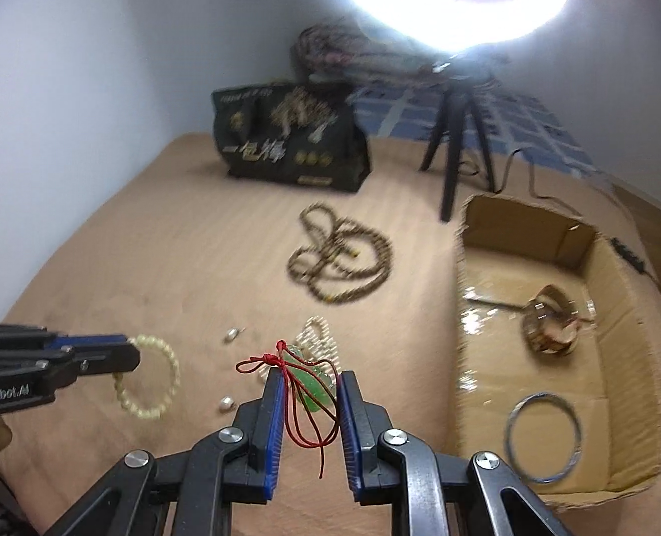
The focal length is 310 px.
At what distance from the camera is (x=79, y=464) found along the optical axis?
0.16 metres

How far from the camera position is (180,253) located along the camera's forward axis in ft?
1.11

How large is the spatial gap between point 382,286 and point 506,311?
11.6cm

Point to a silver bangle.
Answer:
[542, 436]

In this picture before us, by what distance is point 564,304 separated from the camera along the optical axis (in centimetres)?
21.7

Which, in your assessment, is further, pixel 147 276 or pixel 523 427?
pixel 147 276

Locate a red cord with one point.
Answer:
(312,388)

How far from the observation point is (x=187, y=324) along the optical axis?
0.857ft

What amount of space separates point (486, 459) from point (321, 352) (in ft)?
0.58

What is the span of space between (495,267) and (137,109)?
0.70 m

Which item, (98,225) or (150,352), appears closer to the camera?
(150,352)

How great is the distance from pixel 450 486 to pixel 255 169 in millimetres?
453

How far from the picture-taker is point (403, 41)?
0.83 metres

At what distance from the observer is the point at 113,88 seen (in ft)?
1.39

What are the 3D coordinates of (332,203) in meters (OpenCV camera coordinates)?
(0.003, -0.081, 0.381)

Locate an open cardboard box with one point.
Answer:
(625, 318)

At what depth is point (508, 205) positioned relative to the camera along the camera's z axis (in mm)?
263

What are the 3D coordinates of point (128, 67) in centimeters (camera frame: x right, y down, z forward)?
(-40.1, -43.3, 43.4)

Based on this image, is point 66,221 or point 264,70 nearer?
point 66,221

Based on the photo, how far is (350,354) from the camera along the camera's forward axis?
22.9cm
